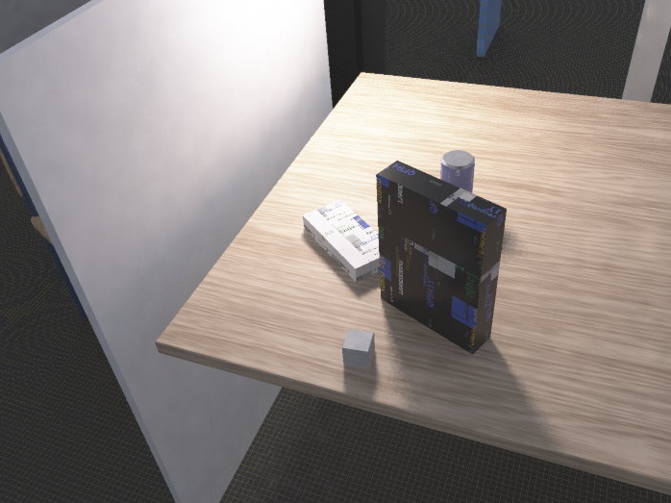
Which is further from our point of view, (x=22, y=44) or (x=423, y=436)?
(x=423, y=436)

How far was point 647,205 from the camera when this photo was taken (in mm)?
1307

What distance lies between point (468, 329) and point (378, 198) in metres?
0.25

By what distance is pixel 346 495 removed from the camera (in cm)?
173.2

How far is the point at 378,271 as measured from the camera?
121.4 cm

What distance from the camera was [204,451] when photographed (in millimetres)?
1605

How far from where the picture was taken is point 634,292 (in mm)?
1127

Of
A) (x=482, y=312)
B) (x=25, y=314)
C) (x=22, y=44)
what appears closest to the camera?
(x=22, y=44)

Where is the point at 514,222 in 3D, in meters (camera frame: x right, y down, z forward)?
(0.360, -0.058, 1.297)

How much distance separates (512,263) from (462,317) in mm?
246

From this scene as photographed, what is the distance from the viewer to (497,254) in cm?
94.4

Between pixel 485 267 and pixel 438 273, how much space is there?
0.292 feet

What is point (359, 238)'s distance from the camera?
4.065 feet

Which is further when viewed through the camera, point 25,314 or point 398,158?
point 25,314

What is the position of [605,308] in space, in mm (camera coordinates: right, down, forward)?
(463, 97, 1105)

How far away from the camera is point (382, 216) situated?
103.1 centimetres

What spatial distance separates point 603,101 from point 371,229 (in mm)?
787
